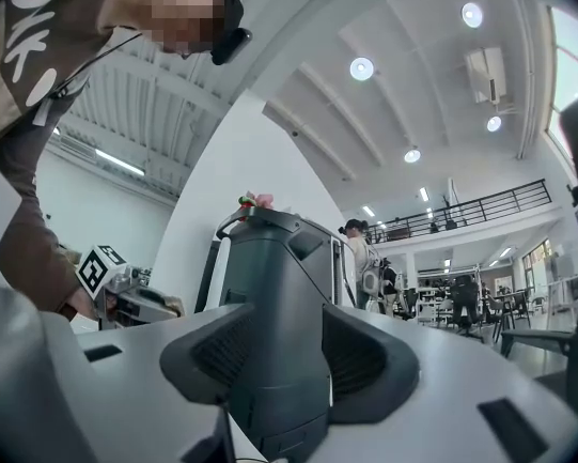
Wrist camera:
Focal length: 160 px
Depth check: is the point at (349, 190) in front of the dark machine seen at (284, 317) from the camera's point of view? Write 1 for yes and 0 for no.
0
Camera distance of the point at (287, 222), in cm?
56.7 centimetres
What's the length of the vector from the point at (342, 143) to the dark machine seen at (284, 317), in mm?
6500 millimetres
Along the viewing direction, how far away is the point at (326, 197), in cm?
331.5 centimetres
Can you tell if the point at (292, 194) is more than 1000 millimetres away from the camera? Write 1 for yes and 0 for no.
1
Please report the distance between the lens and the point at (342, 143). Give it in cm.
549.9 centimetres
